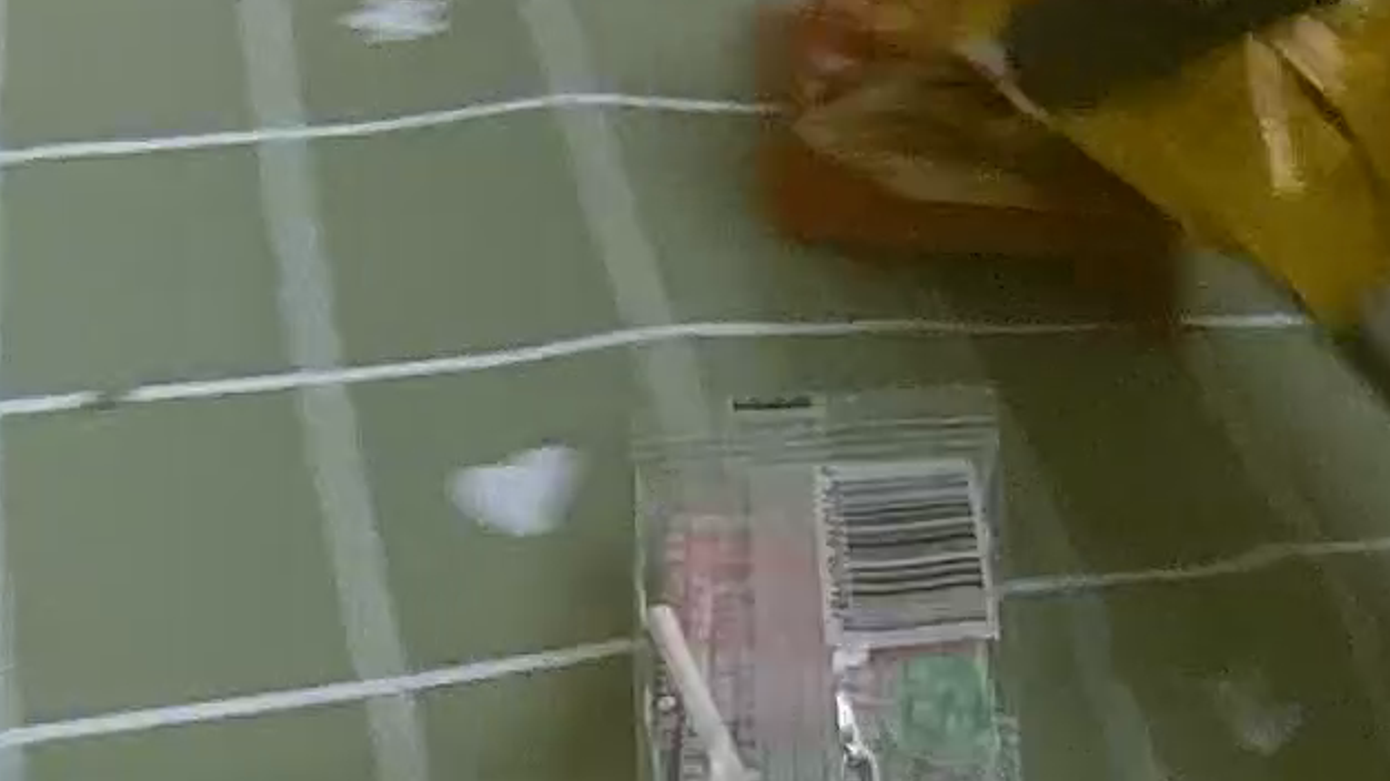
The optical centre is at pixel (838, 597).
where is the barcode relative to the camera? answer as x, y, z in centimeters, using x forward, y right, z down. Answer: (16.8, 0.8, -0.2)
